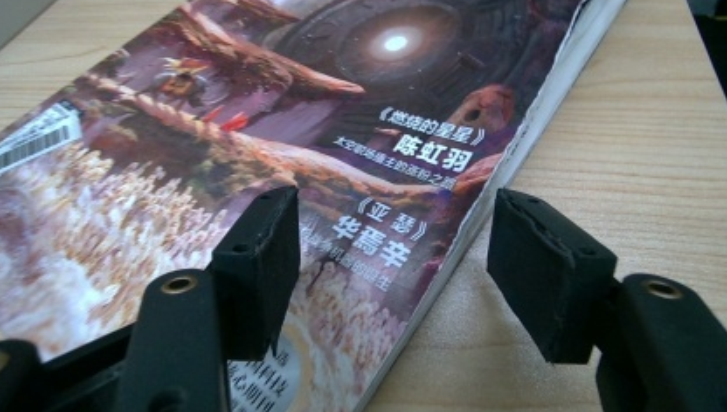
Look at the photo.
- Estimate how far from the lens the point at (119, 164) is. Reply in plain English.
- From where the picture was taken, the point at (119, 164) is about 14.2 cm away.
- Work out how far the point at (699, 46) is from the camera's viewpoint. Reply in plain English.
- The z-distance from the camera to the point at (699, 46) is 14.6 cm.
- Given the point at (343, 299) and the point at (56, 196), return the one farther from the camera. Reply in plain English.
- Between the point at (343, 299) and the point at (56, 196), the greater distance from the camera belongs to the point at (56, 196).
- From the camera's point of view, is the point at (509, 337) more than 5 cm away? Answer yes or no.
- Yes.
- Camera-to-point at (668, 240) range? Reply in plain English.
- From the lens, the point at (668, 240) is about 11.0 cm away.
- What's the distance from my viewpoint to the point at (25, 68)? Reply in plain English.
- In camera coordinates, the point at (25, 68) has a depth of 19.0 cm.
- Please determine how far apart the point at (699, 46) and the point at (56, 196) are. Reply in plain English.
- The estimated distance from the point at (56, 196) to the point at (699, 46) is 25.0 cm.
